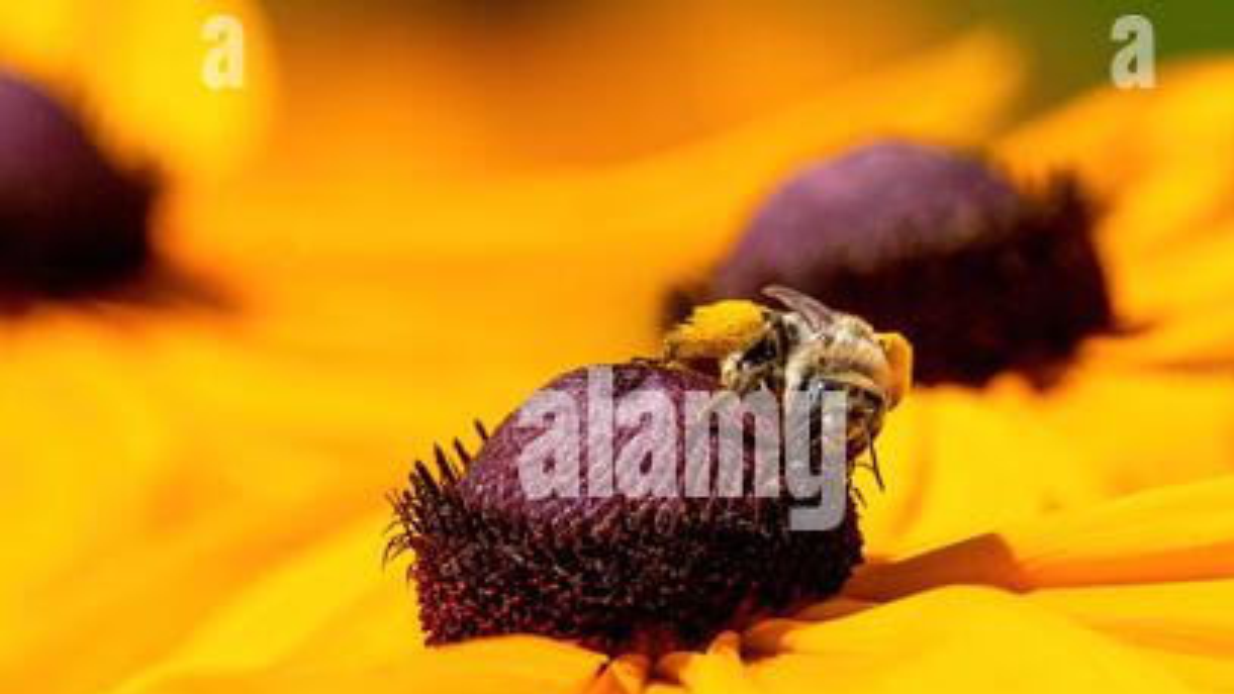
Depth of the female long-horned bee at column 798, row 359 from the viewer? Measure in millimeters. 173 mm.
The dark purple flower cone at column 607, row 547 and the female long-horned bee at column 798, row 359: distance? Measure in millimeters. 11 mm.
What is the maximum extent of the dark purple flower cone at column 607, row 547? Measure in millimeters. 19 mm.
